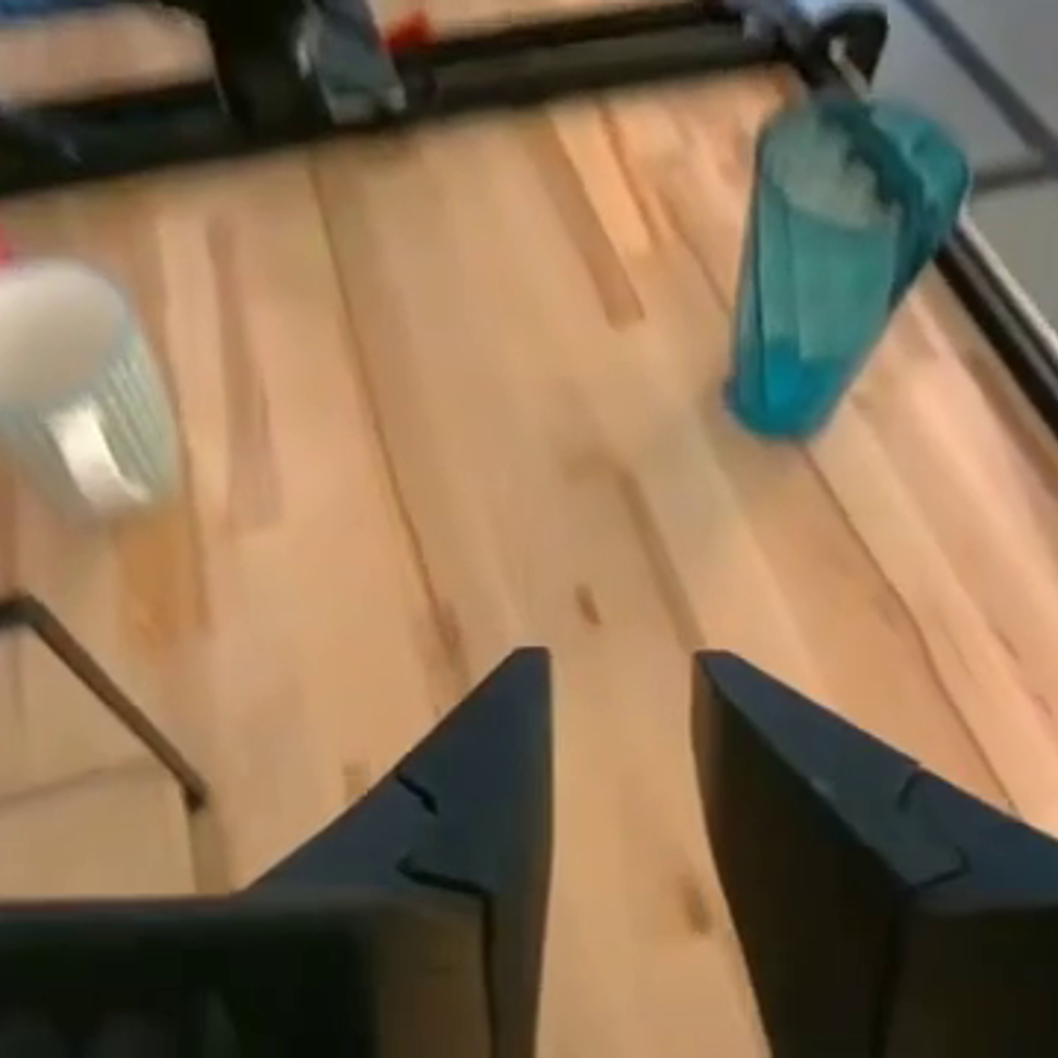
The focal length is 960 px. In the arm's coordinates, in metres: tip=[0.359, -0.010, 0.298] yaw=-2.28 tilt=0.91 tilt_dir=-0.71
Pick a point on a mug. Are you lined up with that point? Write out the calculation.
Mug: pixel (45, 368)
Where the gripper would land if lowered vertically: (578, 994)
Offset right in the image ≈ -0.238 m
Offset up in the image ≈ 0.239 m
Image right, in the arm's axes = (cos(yaw), sin(yaw)) = (cos(-2.28), sin(-2.28)) = (-0.651, -0.759)
Image up, in the arm's axes = (-sin(yaw), cos(yaw)) = (0.759, -0.651)
Move = offset right * image right + offset up * image up = -0.238 * (-0.651, -0.759) + 0.239 * (0.759, -0.651) = (0.336, 0.025) m
New position = tip + move = (0.359, -0.010) + (0.336, 0.025) = (0.695, 0.015) m
Length of the move = sqrt(0.336^2 + 0.025^2) = 0.337 m
Lined up (within 0.02 m)? 0.337 >= 0.02, so no
